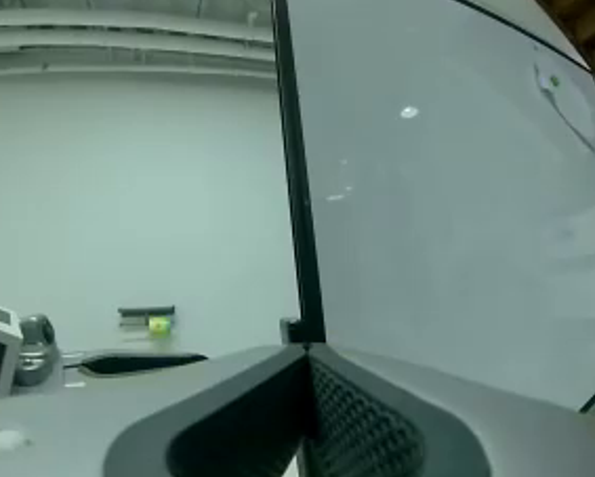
| the whiteboard near column 453, row 204 depth estimate | 15.8 in. |
| 3D dist the whiteboard near column 453, row 204 to the spot at column 308, row 51 | 11.1 in. |
| lens-to-spot at column 125, row 53 distance | 65.5 in. |
| farther target (the spot at column 308, row 51, the spot at column 118, row 238) | The spot at column 118, row 238. |
| estimated depth of the spot at column 564, row 160 | 21.5 in. |
